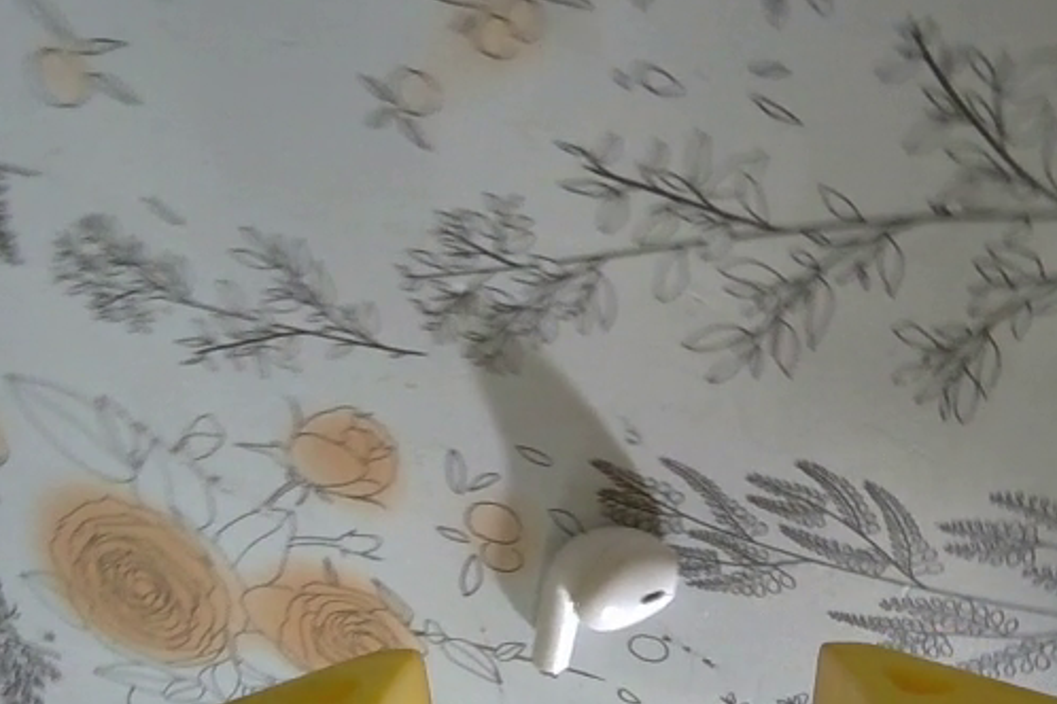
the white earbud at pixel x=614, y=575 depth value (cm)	11
